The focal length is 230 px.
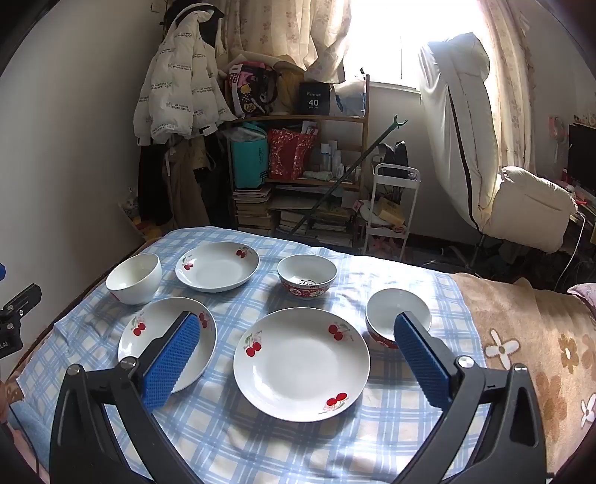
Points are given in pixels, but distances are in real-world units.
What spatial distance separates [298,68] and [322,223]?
823mm

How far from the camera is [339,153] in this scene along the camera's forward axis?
1.102 metres

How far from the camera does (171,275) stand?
46.2cm

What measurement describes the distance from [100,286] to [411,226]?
5.090 feet

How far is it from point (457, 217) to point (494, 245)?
309 mm

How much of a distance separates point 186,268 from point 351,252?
91.7 cm

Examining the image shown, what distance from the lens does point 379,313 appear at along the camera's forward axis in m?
0.361

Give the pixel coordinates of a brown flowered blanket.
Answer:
[528,346]

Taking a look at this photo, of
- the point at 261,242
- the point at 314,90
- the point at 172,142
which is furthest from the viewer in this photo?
the point at 172,142

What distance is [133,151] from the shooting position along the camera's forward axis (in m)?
1.000

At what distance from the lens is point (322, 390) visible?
0.865ft

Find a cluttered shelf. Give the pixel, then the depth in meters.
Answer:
(298, 167), 1.078 meters

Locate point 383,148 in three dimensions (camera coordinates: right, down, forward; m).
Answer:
(0.361, -0.413, 0.854)

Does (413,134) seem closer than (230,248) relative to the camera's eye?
No

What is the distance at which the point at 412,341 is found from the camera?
3.24 inches

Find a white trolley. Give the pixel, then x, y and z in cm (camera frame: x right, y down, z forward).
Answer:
[391,208], at (41.3, -17.0, 93.6)

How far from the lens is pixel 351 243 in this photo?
1193 mm

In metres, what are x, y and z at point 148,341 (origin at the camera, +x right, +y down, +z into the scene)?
(-0.256, 0.163, 0.313)

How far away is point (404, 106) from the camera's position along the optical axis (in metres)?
0.953

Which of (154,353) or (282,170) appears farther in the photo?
(282,170)
